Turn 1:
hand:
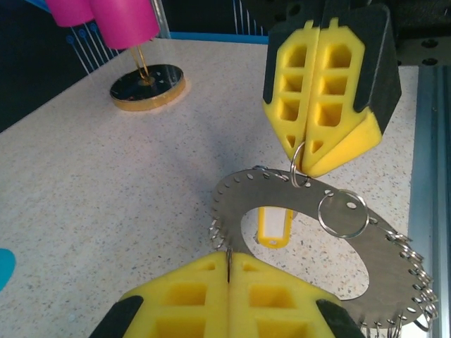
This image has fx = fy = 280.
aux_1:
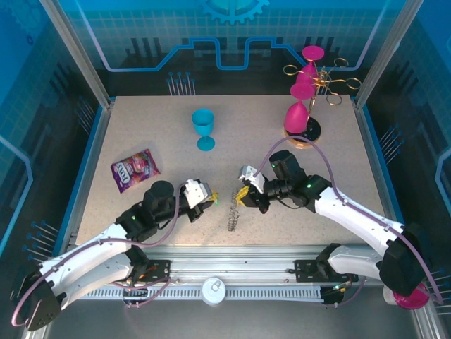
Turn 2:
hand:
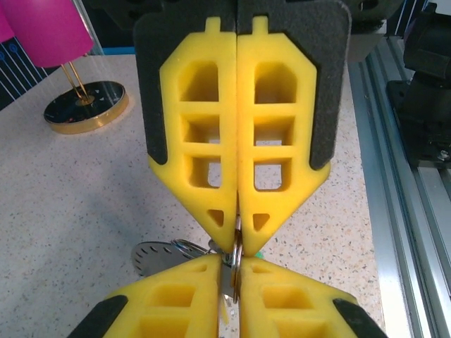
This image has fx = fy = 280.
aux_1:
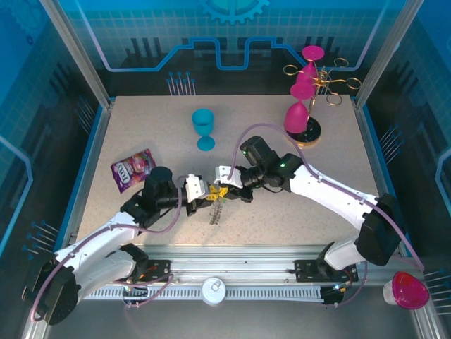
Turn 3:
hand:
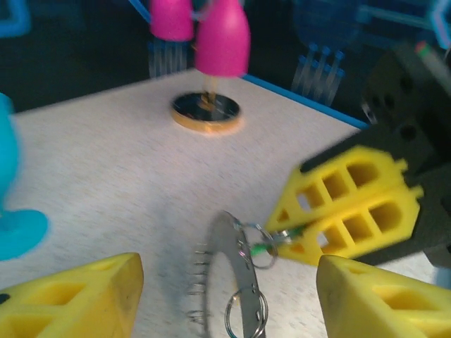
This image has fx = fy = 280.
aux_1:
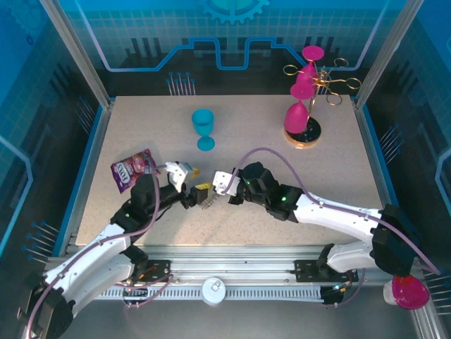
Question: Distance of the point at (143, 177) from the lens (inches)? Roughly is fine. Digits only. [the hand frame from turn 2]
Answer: 15

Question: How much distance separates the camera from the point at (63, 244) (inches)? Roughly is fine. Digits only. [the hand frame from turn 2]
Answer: 13

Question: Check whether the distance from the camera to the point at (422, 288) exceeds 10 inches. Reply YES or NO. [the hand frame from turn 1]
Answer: NO

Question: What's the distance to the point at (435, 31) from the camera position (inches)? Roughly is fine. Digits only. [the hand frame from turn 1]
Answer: 5

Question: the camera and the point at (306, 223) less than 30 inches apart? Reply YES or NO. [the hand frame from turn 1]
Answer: YES

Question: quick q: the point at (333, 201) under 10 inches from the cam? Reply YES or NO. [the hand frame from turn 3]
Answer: YES

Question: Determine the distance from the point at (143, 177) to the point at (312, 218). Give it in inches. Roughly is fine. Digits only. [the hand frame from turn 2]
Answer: 9

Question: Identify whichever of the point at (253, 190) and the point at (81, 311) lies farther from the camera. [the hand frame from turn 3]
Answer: point at (253, 190)

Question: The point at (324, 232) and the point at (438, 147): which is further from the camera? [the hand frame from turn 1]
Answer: point at (438, 147)

